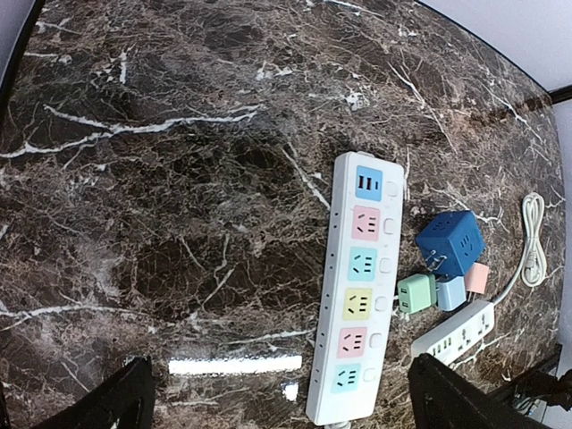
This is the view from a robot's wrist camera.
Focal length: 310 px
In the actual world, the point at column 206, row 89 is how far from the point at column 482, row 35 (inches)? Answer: 22.9 inches.
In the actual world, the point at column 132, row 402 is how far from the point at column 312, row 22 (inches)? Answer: 16.2 inches.
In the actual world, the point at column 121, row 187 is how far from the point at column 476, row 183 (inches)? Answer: 19.2 inches.
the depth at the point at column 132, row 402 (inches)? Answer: 2.9 inches.
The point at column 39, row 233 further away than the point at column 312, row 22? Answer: No.
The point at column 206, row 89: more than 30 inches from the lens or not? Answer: No.
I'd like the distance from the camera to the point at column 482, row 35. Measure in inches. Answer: 18.3 inches.
